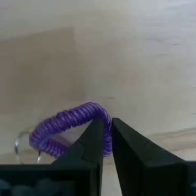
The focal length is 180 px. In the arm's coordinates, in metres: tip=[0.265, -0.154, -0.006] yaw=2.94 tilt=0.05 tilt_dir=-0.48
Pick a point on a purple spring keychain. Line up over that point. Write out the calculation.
Purple spring keychain: at (67, 128)
Going straight down, the gripper lands at: (110, 125)
Error right in the picture ≈ -0.026 m
Error up in the picture ≈ 0.002 m
Picture right, in the arm's axes = (cos(yaw), sin(yaw)) = (cos(2.94), sin(2.94)) = (-0.980, 0.200)
Picture up, in the arm's axes = (-sin(yaw), cos(yaw)) = (-0.200, -0.980)
Move = error right * picture right + error up * picture up = -0.026 * (-0.980, 0.200) + 0.002 * (-0.200, -0.980) = (0.025, -0.007) m
Goal = tip + move = (0.265, -0.154) + (0.025, -0.007) = (0.290, -0.161) m
Length of the move = sqrt(0.025^2 + (-0.007)^2) = 0.026 m
Already lined up (within 0.02 m)? 0.026 >= 0.02, so no
